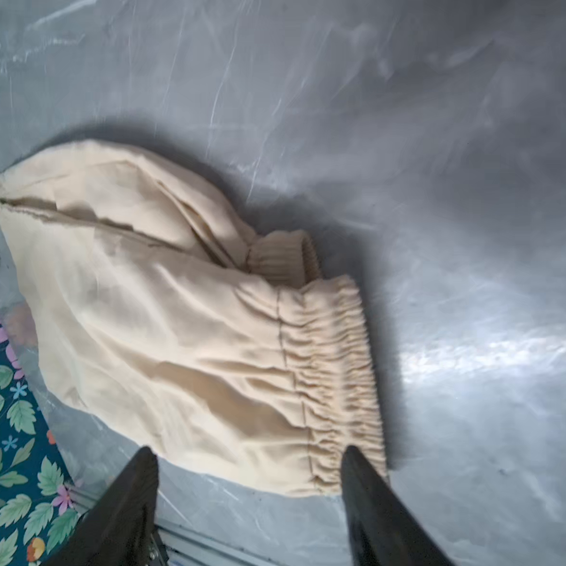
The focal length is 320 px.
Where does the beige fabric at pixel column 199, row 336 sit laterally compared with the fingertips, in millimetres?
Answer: My estimate is 24 millimetres left.
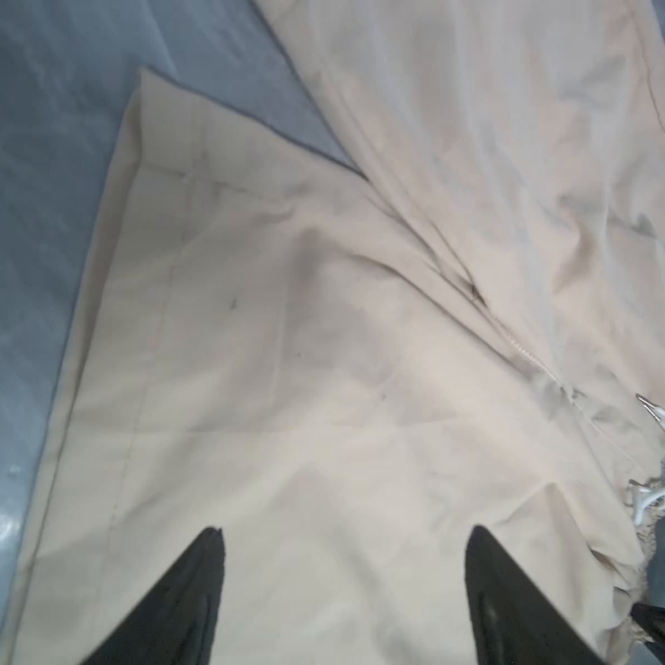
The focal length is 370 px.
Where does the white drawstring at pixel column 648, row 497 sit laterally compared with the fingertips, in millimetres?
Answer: My estimate is 279 millimetres right.
